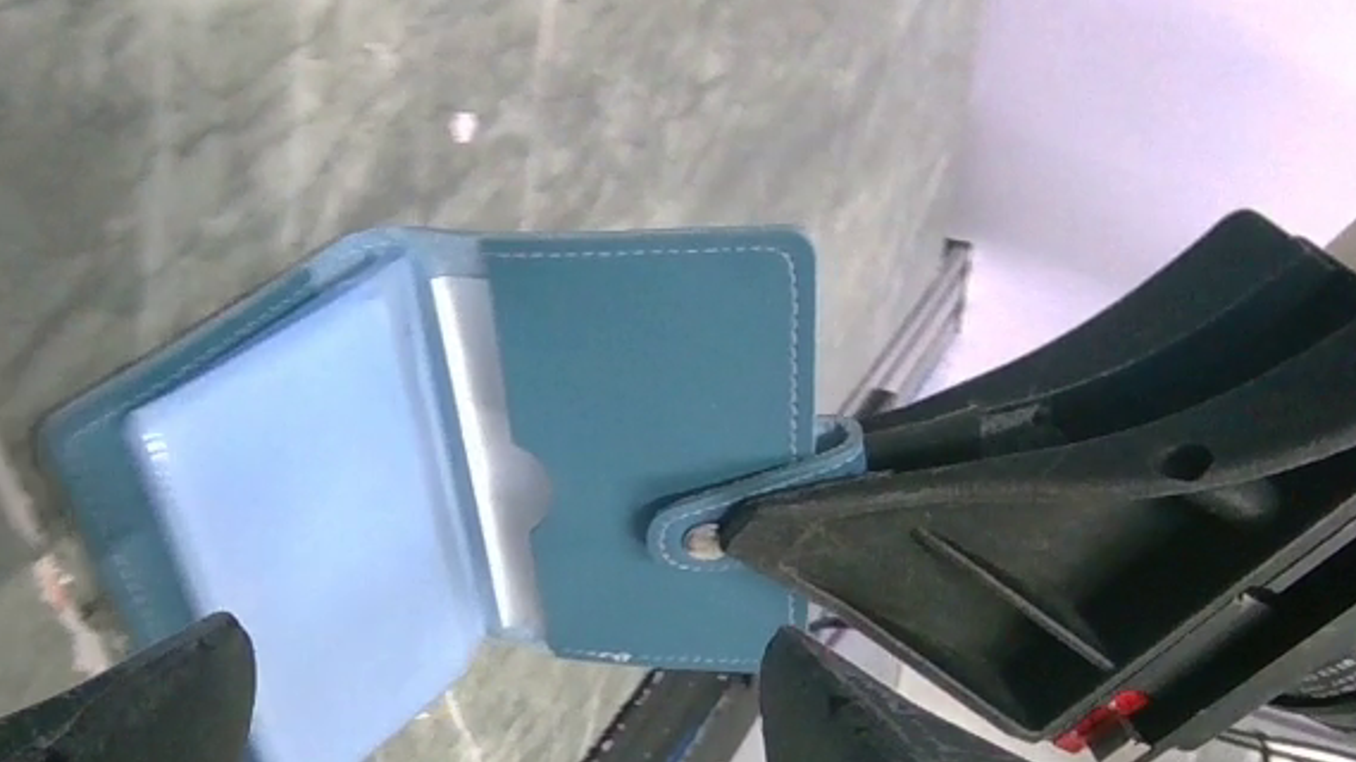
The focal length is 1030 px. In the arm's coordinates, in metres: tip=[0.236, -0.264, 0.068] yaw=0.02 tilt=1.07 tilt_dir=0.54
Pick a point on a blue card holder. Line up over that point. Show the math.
Blue card holder: at (411, 467)
Spot straight below the gripper: (244, 544)
Offset right in the image ≈ 0.038 m
Offset up in the image ≈ 0.002 m
Image right, in the arm's axes = (cos(yaw), sin(yaw)) = (cos(0.02), sin(0.02)) = (1.000, 0.020)
Image up, in the arm's axes = (-sin(yaw), cos(yaw)) = (-0.020, 1.000)
Move = offset right * image right + offset up * image up = 0.038 * (1.000, 0.020) + 0.002 * (-0.020, 1.000) = (0.038, 0.003) m
Goal = tip + move = (0.236, -0.264) + (0.038, 0.003) = (0.274, -0.261) m
Length of the move = sqrt(0.038^2 + 0.003^2) = 0.038 m
Lined up already (within 0.02 m)? 0.038 >= 0.02, so no
